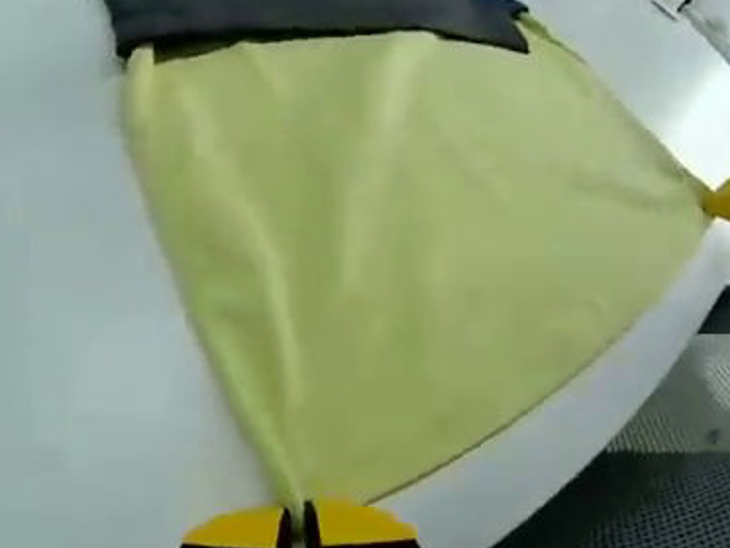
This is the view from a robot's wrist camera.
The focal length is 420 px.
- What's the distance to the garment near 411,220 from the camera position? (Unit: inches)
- 6.8 inches.
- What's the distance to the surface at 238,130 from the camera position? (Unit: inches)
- 6.9 inches.
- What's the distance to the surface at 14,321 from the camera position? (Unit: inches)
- 4.6 inches.
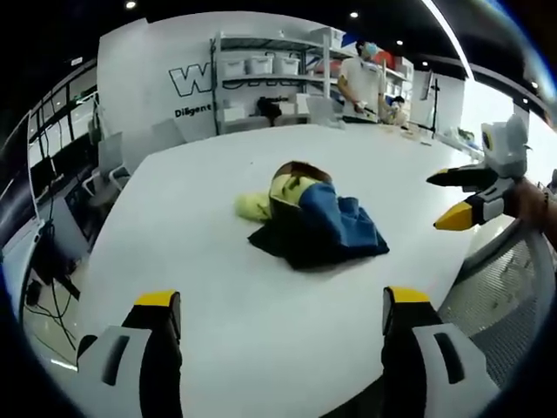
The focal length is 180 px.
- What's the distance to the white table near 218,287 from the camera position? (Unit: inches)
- 8.7 inches.
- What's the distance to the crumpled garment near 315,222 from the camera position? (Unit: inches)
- 9.4 inches.
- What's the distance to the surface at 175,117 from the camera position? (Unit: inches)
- 78.8 inches.
